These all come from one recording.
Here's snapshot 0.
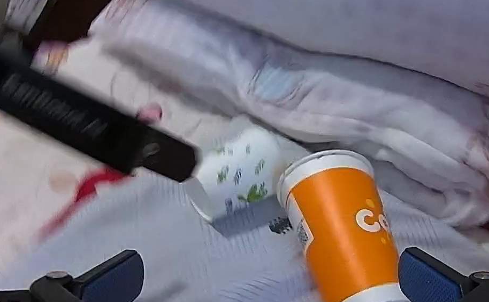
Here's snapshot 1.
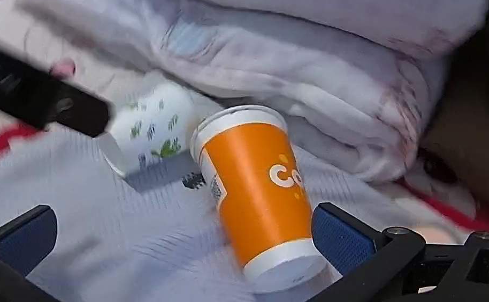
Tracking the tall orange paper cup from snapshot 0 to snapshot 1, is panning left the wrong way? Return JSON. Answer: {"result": "no"}
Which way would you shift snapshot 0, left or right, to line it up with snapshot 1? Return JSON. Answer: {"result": "left"}
